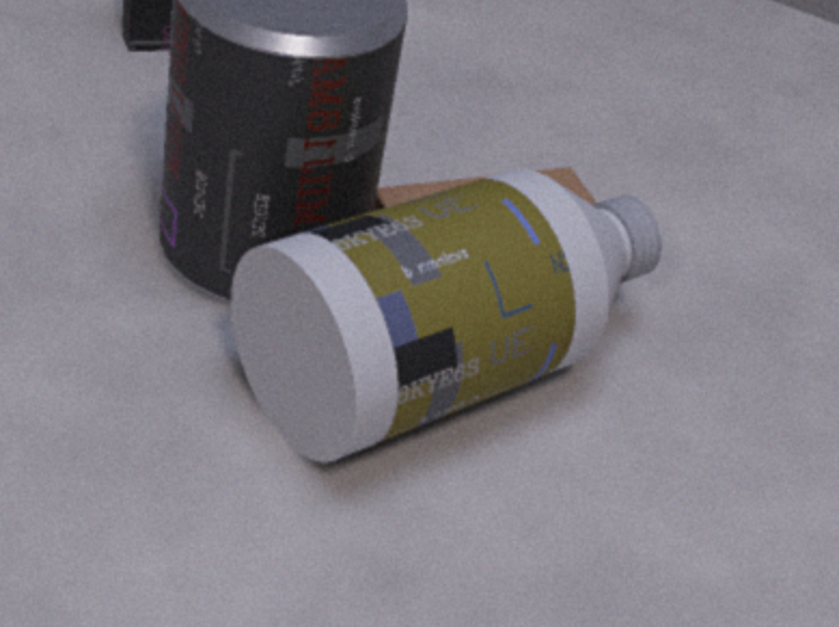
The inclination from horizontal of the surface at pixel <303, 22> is 0°.
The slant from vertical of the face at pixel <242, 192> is 0°.
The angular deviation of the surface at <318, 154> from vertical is 0°.
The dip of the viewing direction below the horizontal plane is 40°.
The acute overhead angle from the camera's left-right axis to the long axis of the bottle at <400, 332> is 36°.
